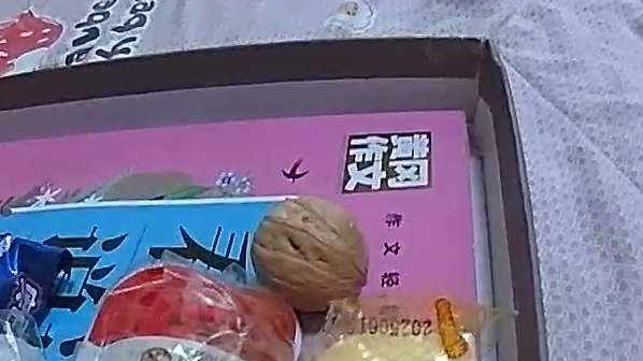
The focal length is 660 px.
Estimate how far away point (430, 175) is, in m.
0.231
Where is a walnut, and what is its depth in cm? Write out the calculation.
Location: (308, 249)
Opposite edges: (253, 254), (366, 254)
Apparent size = 366 - 253 = 113 px
Real size ≈ 3.2 cm
Depth = focal length × real size / apparent size = 660 × 3.2 / 113 = 18.7 cm
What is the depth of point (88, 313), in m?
0.197
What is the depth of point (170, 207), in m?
0.230
